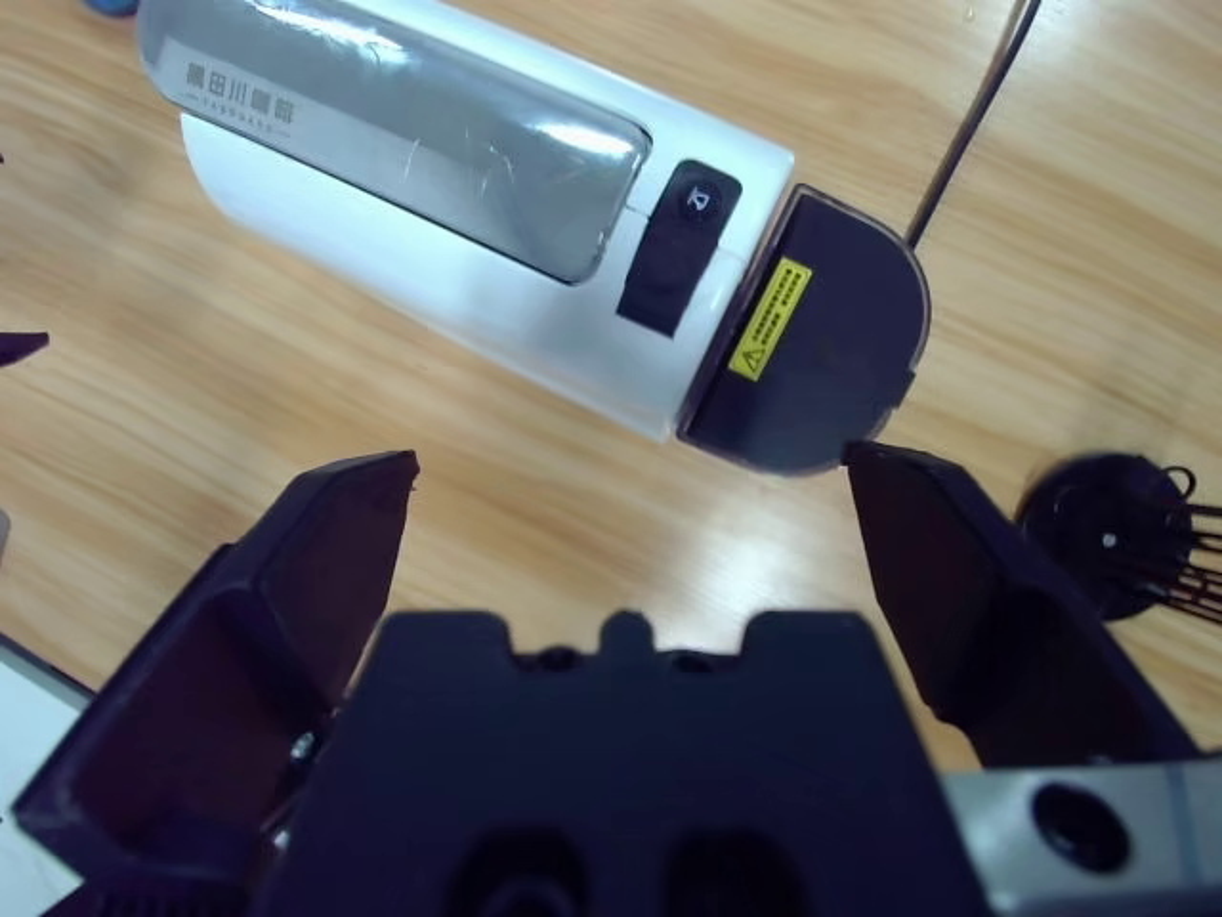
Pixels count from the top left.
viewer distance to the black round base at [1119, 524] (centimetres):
35.7
